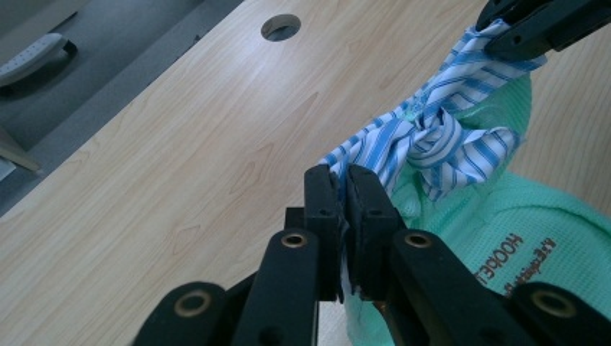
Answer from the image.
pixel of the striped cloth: (434, 137)
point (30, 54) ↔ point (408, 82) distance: 1.566 meters
